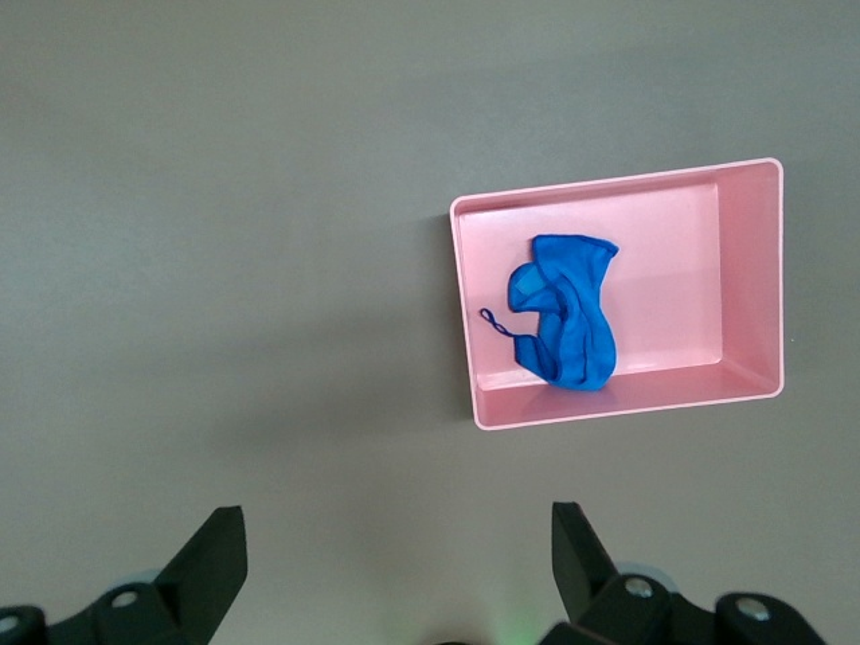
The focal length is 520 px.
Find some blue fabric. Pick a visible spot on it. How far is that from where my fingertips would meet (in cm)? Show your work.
Where the fingertips would meet: pixel (398, 513), depth ~ 16.4 cm
Blue fabric: pixel (571, 350), depth ~ 58.8 cm
Forward = object depth - fingertip depth = 58.8 - 16.4 = 42.4 cm
Right of the fingertips ~ 16.7 cm
Down from the fingertips ~ -3.1 cm
Distance = sqrt(forward**2 + right**2 + down**2) = sqrt(42.4**2 + 16.7**2 + (-3.1)**2) = 45.7 cm
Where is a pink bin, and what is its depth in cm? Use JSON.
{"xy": [691, 296], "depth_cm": 61.1}
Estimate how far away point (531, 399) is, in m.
0.598
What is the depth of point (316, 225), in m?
0.605
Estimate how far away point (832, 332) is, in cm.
61.6
